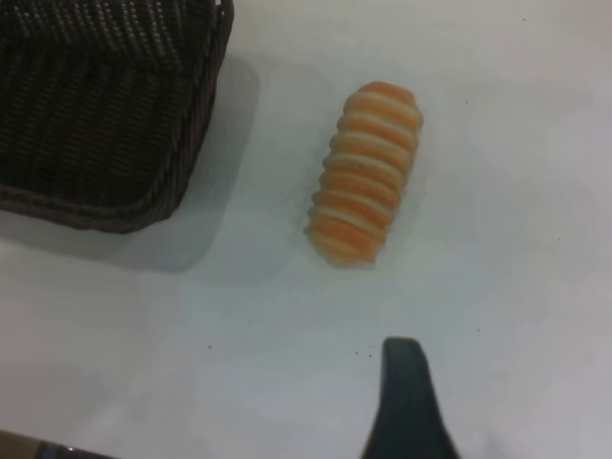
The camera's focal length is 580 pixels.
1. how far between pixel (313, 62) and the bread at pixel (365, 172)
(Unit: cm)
around 14.0cm
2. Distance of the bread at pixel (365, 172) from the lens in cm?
around 41.8cm
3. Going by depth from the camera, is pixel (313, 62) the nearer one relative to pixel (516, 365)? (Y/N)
N
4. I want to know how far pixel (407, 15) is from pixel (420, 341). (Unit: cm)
around 28.6cm
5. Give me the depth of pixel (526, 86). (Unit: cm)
around 47.8cm
